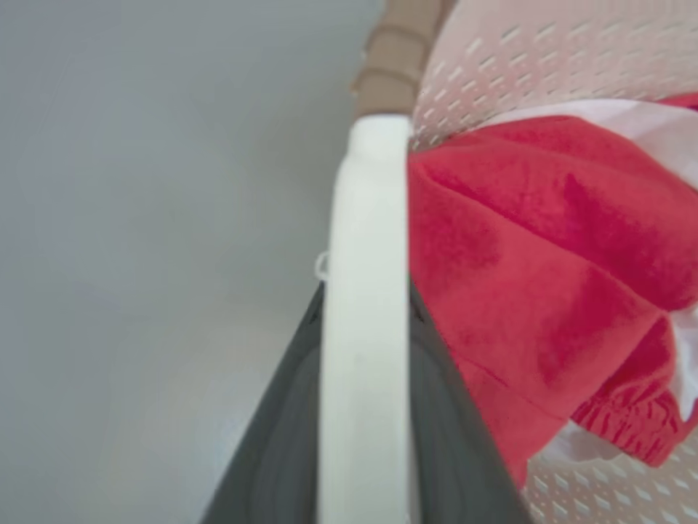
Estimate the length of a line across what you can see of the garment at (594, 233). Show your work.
Real size ≈ 14.4 cm
Edge pixels: (577, 102), (623, 449)
Size in the image = √((623 - 577)² + (449 - 102)²) = 350 px
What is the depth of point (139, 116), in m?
0.17
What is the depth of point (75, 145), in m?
0.17
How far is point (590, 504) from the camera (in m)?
0.17
